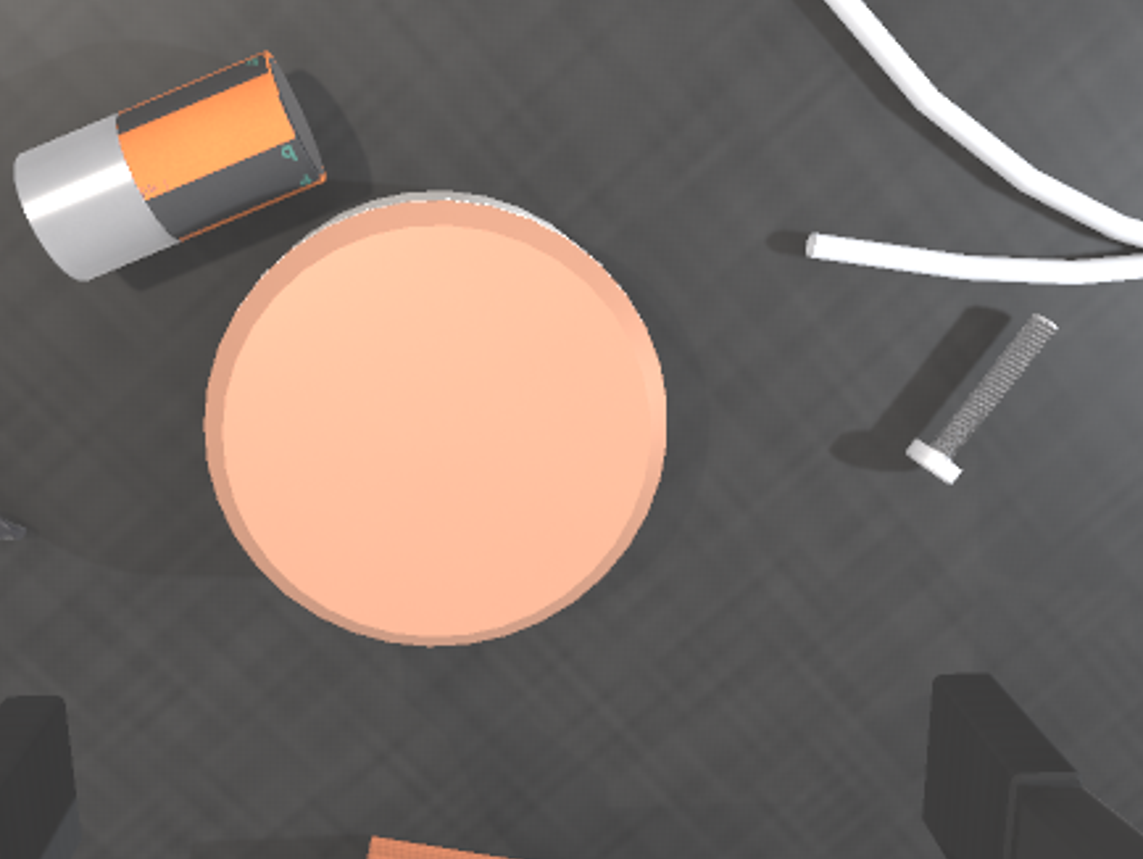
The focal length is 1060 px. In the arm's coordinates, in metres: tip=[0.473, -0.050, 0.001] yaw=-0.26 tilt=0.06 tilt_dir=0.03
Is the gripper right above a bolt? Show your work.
Bolt: pixel (983, 399)
Going straight down, the gripper lands at: (477, 550)
Gap right in the picture ≈ 0.109 m
Gap up in the picture ≈ 0.018 m
Picture right, in the arm's axes = (cos(yaw), sin(yaw)) = (cos(-0.26), sin(-0.26)) = (0.966, -0.257)
Picture up, in the arm's axes = (-sin(yaw), cos(yaw)) = (0.257, 0.966)
Move = gap right × picture right + gap up × picture up = 0.109 × (0.966, -0.257) + 0.018 × (0.257, 0.966) = (0.110, -0.011) m
Goal = tip + move = (0.473, -0.050) + (0.110, -0.011) = (0.583, -0.061) m
Distance to move = √(0.110² + (-0.011)²) = 0.111 m
Lined up (within 0.02 m)? 0.111 ≥ 0.02, so no
